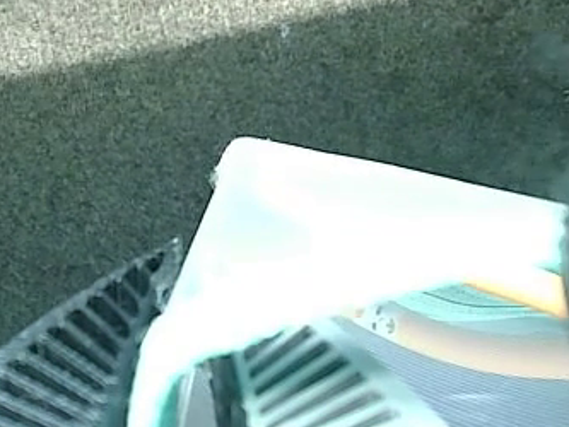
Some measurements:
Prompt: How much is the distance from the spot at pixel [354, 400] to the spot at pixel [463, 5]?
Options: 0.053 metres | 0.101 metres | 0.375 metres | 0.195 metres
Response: 0.195 metres

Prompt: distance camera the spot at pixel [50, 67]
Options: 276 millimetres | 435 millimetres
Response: 276 millimetres

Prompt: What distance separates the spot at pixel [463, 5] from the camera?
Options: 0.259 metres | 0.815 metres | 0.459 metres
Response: 0.259 metres

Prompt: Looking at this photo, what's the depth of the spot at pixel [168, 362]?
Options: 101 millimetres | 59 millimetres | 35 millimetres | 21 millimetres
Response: 101 millimetres

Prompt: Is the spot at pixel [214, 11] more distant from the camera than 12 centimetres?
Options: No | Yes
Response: Yes

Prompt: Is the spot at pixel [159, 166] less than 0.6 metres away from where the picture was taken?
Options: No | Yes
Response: Yes

